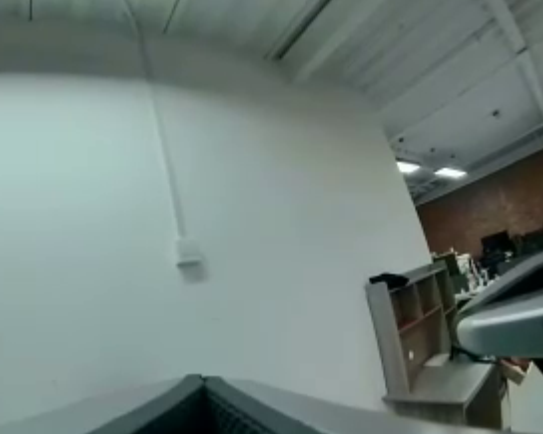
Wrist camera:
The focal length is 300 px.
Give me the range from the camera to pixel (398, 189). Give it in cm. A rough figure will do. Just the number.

231

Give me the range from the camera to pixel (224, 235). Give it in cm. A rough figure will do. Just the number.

120

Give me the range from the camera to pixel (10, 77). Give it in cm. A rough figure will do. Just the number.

86

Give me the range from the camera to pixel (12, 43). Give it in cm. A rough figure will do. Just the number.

90

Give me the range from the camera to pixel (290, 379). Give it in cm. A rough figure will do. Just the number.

116

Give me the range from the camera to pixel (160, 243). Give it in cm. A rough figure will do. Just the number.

102

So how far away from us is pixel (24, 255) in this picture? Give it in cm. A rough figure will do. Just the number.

72

